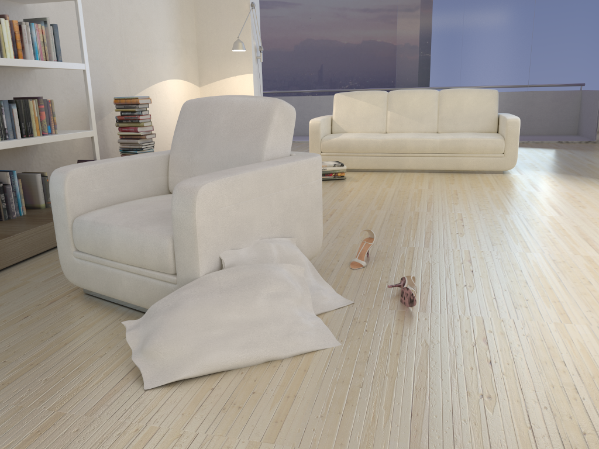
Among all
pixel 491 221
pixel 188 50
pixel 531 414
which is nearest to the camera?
pixel 531 414

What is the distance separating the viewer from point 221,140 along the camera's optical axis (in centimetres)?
245

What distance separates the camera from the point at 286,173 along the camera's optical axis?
222 centimetres

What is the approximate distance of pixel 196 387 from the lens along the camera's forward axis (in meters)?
1.59

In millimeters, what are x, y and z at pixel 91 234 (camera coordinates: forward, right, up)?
(2164, -868, -40)

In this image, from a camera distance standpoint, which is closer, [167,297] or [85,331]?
[167,297]

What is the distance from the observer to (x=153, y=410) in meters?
1.48

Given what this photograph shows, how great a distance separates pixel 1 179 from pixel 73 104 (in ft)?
4.32

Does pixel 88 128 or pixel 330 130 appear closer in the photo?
pixel 88 128

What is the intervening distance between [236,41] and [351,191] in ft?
7.36

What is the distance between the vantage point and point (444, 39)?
8025 mm

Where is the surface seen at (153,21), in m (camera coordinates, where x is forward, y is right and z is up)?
(5.36, -1.51, 2.10)

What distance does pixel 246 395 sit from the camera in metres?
1.54

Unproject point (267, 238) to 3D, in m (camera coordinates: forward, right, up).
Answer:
(2.14, -0.13, -0.06)

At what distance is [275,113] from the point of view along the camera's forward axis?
2343 millimetres

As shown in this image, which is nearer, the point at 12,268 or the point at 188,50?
the point at 12,268

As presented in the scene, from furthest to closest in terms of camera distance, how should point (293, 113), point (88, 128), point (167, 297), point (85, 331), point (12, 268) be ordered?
1. point (88, 128)
2. point (12, 268)
3. point (293, 113)
4. point (85, 331)
5. point (167, 297)

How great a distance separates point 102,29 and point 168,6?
1.32 m

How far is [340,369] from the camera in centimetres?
167

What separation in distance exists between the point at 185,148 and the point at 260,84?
165 inches

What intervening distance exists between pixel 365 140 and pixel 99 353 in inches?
166

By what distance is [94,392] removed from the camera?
1575 millimetres

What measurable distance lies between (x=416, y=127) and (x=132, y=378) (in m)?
4.93
